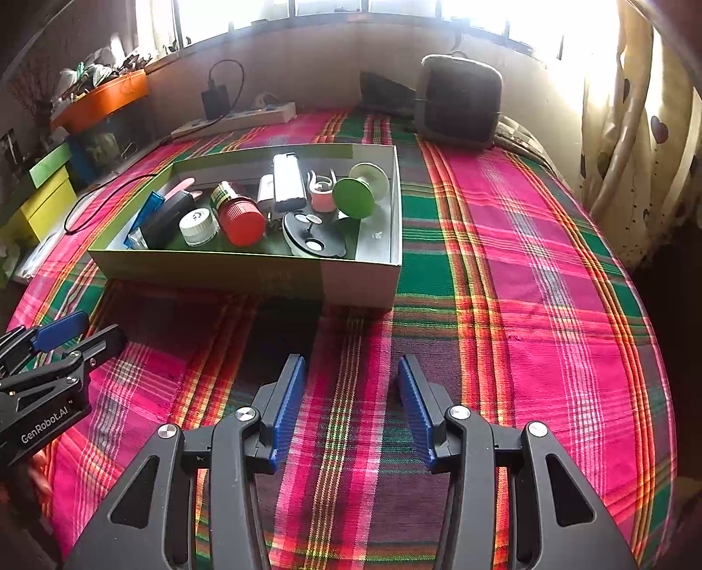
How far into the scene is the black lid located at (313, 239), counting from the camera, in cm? 15.3
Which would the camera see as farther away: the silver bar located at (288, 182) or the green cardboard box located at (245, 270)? silver bar
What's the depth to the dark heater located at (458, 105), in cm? 26.5
